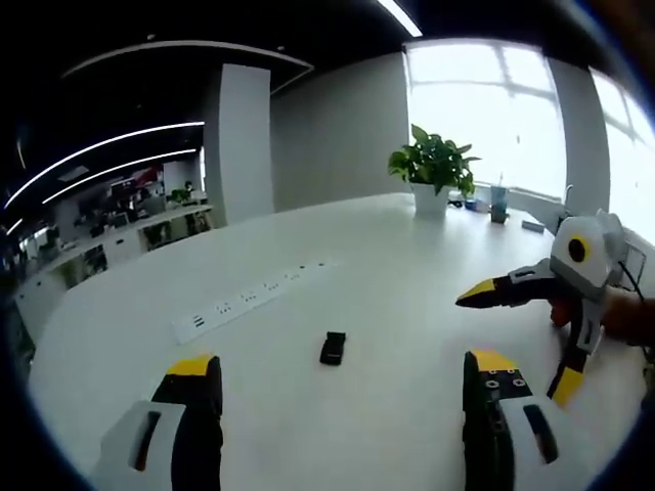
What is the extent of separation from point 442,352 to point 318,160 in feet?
10.184

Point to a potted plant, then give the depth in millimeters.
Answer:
(432, 164), 675 millimeters

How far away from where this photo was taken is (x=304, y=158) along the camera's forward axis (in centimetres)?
302.6

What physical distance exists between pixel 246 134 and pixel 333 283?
2674mm

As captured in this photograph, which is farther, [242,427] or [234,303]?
[234,303]

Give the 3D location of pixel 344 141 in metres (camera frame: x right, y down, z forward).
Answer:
(0.092, -1.501, 2.546)

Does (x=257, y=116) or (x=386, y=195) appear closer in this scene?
(x=386, y=195)

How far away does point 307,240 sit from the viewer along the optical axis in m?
0.530

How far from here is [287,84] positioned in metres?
2.583

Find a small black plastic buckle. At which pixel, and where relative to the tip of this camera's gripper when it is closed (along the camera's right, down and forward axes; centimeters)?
(333, 348), offset (-0.1, 3.7, 7.0)

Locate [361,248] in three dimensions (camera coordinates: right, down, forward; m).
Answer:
(0.053, -0.019, 0.468)

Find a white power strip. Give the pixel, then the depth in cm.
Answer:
[247,302], 28.2 cm

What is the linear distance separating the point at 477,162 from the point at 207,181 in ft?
10.629

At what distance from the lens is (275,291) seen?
0.311 meters

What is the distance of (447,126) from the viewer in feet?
5.812

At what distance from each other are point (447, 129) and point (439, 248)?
2.104m

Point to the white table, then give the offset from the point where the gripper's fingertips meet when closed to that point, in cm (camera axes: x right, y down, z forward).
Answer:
(389, 256), offset (10.5, -5.1, 29.5)

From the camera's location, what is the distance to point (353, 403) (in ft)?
0.467

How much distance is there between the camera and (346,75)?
2.149 metres

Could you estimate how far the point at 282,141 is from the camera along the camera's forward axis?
318.8 cm
